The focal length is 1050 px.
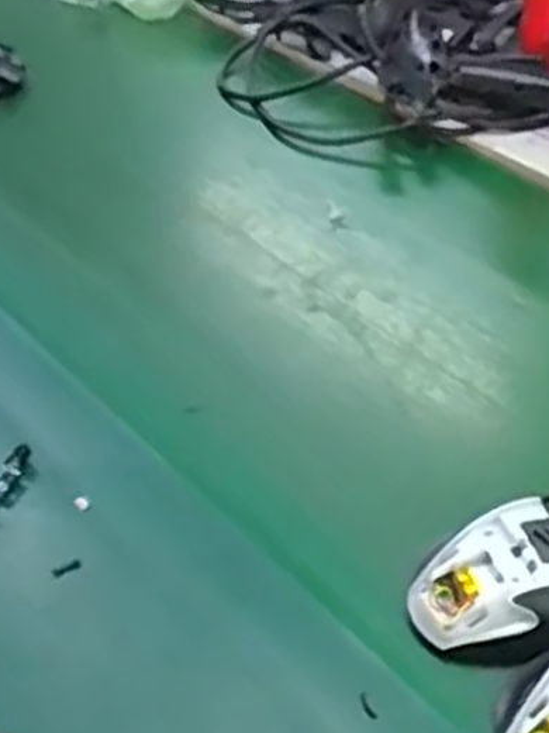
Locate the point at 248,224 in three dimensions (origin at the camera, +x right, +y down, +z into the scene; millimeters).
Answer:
(-18, -103, 777)

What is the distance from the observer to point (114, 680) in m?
0.457

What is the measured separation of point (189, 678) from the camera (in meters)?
0.450

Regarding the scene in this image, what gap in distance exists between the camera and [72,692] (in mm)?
455

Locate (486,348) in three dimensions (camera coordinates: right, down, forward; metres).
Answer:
(0.134, -0.011, 0.653)

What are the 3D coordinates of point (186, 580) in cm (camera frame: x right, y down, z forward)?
(-4.1, 10.0, 49.0)

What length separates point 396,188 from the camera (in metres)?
0.861

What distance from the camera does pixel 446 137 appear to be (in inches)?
33.52

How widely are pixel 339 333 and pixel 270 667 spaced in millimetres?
275

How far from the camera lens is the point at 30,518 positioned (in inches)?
21.31

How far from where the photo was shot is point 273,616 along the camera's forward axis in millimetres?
470

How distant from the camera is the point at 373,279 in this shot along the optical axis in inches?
27.95

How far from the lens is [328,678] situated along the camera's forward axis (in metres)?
0.446
